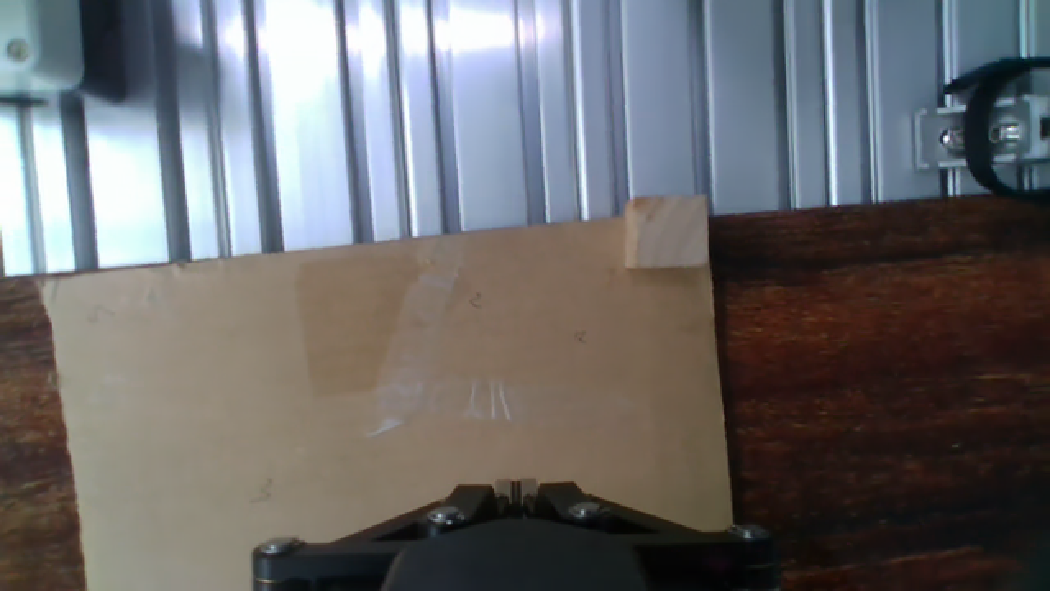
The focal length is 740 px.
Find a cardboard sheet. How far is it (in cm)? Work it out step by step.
Location: (304, 386)
Endpoints: (69, 440), (715, 372)
Apparent size = sqrt((715 - 69)**2 + (440 - 372)**2) = 650 px
Real size ~ 28.7 cm
Depth = focal length * real size / apparent size = 740 * 28.7 / 650 = 32.7 cm
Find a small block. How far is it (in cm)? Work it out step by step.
Location: (665, 224)
Endpoints: (625, 233), (707, 233)
Apparent size = 707 - 625 = 82 px
Real size ~ 3.4 cm
Depth = focal length * real size / apparent size = 740 * 3.4 / 82 = 30.7 cm
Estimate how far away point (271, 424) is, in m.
0.324
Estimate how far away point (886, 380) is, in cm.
35.7
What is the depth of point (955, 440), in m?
0.361
